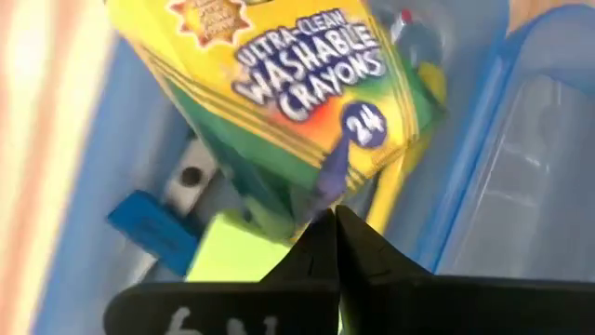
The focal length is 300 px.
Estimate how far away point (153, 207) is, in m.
0.143
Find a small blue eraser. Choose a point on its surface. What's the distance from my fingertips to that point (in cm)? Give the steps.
Where the fingertips would meet: pixel (328, 222), depth ≈ 10.9 cm
Small blue eraser: pixel (139, 218), depth ≈ 14.3 cm
Ahead = object depth − fingertip depth = 14.3 − 10.9 = 3.4 cm
Right of the fingertips ≈ -8.6 cm
Down from the fingertips ≈ 0.4 cm
Straight-line distance = √(ahead² + right² + down²) = √(3.4² + (-8.6)² + 0.4²) = 9.3 cm
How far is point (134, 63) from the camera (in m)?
0.147
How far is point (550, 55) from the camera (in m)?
0.147
